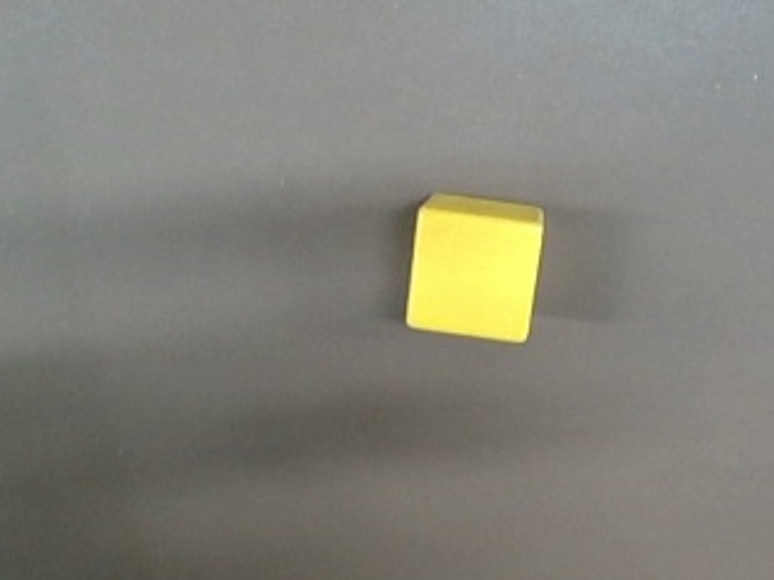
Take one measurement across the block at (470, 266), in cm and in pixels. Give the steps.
Real span ≈ 5.0 cm
Endpoints: (414, 259), (538, 276)
Span in pixels = √((538 - 414)² + (276 - 259)²) = 125 px
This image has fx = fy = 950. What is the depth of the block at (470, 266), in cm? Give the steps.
Depth = focal length × real span / span in pixels = 950 × 5.0 / 125 = 38.0 cm
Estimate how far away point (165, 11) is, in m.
0.395
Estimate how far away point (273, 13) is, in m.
0.394
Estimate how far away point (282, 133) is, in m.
0.408
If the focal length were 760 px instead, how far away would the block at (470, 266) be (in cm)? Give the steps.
Depth = focal length × real span / span in pixels = 760 × 5.0 / 125 = 30.4 cm
